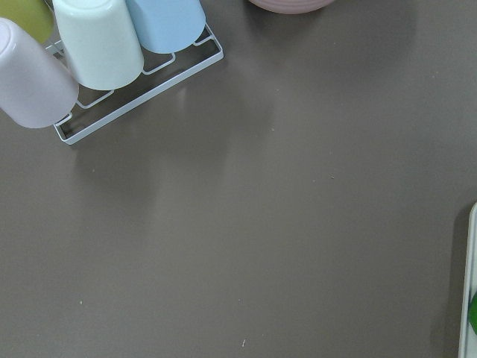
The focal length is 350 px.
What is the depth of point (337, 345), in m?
0.365
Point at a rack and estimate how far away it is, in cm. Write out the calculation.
Pixel: (165, 71)
Edge pixels: (54, 127), (214, 35)
Apparent span = √((214 − 54)² + (127 − 35)²) = 185 px
Real span ≈ 23.2 cm
Distance = focal length × real span ÷ apparent span = 350 × 23.2 ÷ 185 = 43.9 cm
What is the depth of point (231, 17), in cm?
45.5
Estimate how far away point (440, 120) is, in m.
0.408
